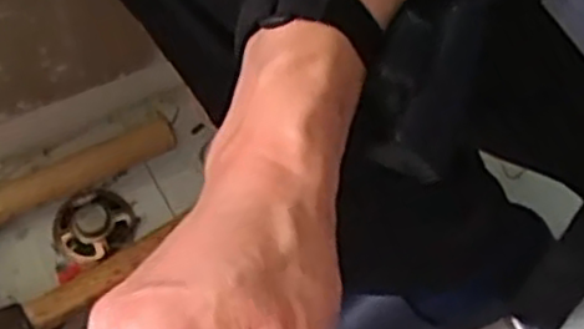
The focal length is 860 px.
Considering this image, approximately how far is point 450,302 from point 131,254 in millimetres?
272

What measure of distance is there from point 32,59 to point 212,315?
0.448 m

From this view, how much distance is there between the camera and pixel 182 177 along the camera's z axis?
2.743 ft

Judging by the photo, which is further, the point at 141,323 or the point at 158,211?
the point at 158,211

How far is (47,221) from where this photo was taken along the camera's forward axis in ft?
2.615

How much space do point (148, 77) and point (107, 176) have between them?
103 mm

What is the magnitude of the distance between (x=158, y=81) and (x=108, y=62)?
12.7cm

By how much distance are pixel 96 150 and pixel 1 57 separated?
0.466 ft

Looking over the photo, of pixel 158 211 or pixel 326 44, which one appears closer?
pixel 326 44

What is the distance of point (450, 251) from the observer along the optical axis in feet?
2.157

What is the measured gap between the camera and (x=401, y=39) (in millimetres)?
345

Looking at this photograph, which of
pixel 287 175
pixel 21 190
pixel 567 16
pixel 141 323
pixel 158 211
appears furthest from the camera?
pixel 158 211

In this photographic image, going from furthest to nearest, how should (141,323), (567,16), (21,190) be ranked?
(21,190) > (567,16) > (141,323)

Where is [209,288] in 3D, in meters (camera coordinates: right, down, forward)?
(-0.026, 0.039, 0.268)

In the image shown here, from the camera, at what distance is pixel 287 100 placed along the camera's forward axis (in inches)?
12.45

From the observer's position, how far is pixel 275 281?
27.5cm

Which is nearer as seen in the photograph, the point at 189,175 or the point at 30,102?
the point at 30,102

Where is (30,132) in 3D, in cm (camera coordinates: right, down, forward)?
(-24.0, -2.9, 78.3)

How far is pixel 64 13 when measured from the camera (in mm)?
626

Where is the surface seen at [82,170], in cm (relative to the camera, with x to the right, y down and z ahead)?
(-18.5, 0.5, 75.6)

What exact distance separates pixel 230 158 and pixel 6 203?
0.472 meters

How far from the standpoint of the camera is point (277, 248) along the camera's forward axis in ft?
0.921

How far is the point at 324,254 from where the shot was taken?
0.962 feet
